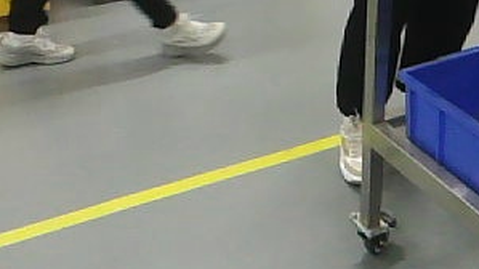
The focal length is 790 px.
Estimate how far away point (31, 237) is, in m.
2.086
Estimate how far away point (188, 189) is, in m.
2.206
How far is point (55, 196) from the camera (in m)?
2.215
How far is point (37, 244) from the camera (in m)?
2.065
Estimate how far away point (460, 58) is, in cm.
177.6
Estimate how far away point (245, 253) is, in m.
2.020
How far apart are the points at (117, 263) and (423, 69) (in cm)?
91.5
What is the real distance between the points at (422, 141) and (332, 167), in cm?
61.8
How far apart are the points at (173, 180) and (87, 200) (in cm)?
24.7
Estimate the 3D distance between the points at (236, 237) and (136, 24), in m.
1.081
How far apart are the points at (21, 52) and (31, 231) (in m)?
1.041
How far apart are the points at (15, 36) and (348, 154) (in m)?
1.509
